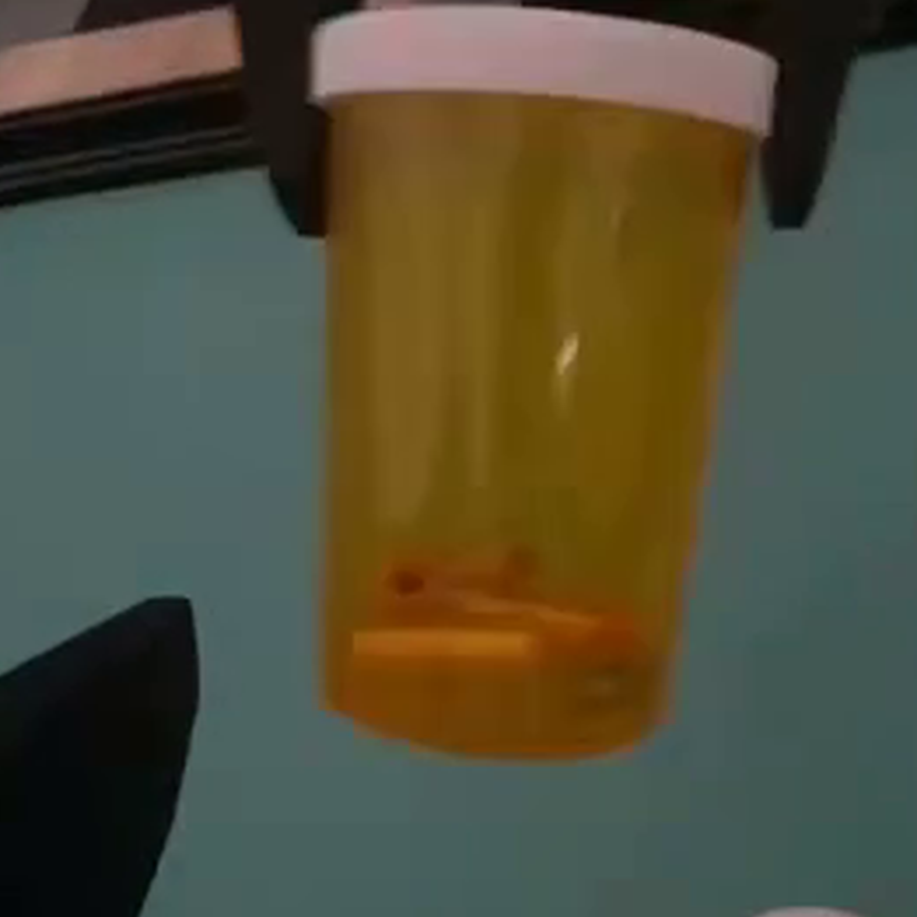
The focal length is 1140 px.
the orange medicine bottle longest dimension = 0.066 m.
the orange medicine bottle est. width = 0.037 m.
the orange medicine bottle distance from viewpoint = 0.100 m.
